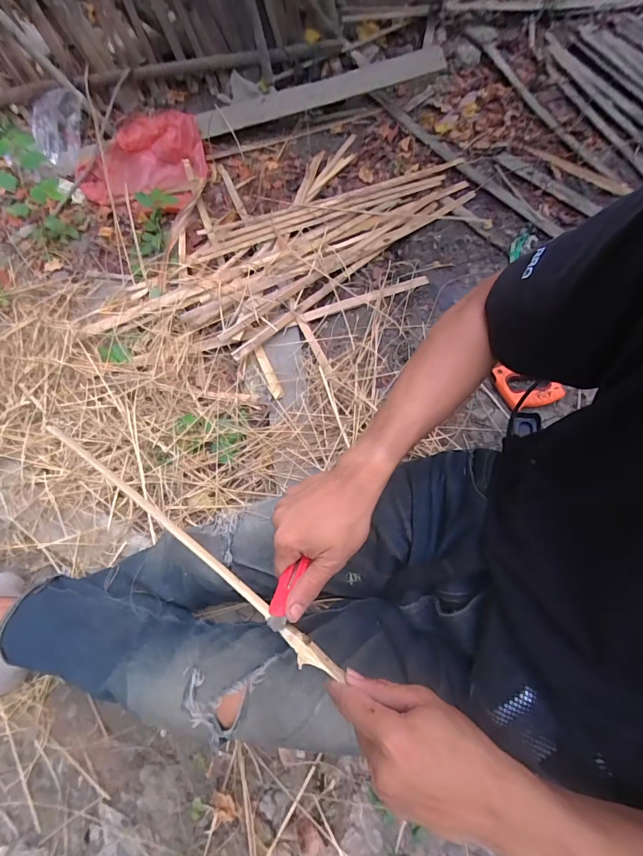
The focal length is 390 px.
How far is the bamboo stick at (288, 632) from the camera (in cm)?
38.5
